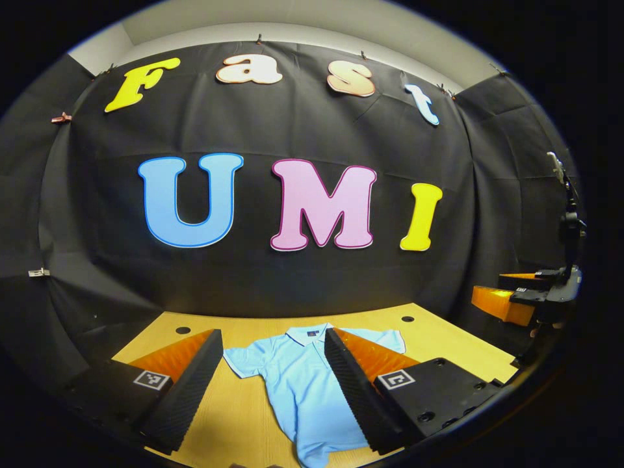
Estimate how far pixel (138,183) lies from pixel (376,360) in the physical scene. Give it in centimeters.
74.7 cm
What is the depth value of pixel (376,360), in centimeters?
It's 9.5 cm away.
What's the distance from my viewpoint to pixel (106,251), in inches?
Pixel (106,251) sits about 18.0 in away.
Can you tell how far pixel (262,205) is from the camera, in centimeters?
Approximately 61.4 cm.
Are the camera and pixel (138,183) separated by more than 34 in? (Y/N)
N
